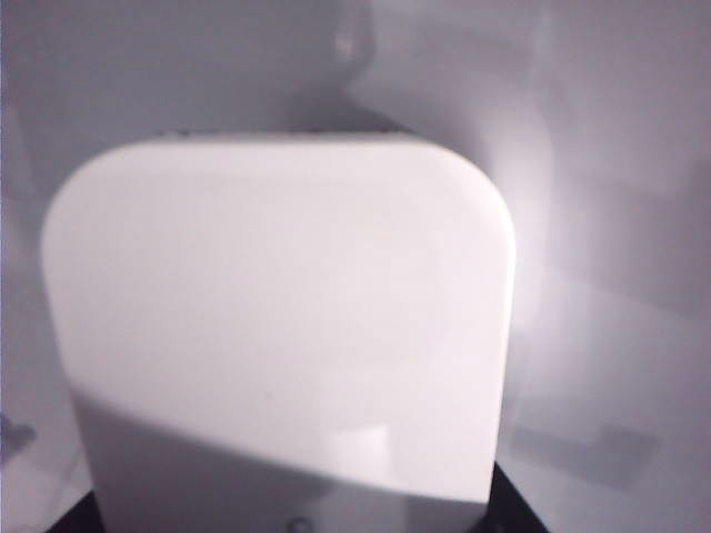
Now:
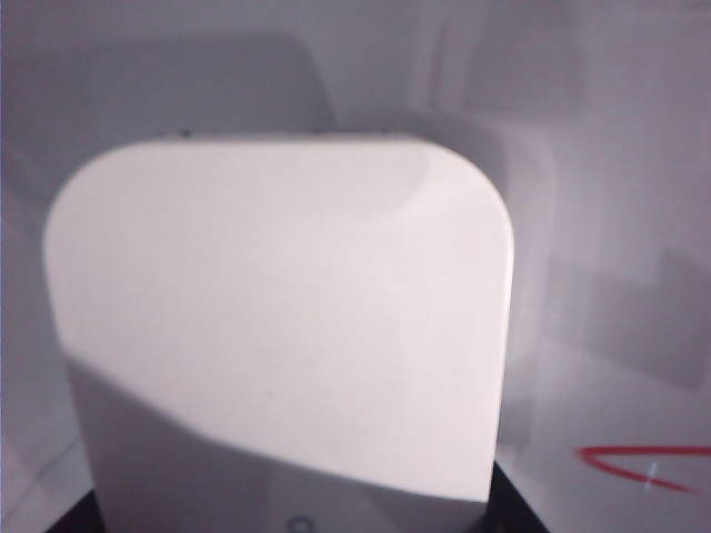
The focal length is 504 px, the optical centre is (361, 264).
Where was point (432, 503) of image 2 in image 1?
moved
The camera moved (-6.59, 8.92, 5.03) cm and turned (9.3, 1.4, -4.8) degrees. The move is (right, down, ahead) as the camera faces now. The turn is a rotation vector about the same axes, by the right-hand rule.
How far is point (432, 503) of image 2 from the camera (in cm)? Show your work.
In image 1: it moved, so can't triangulate
Depth by eye ≈ 7.7 cm
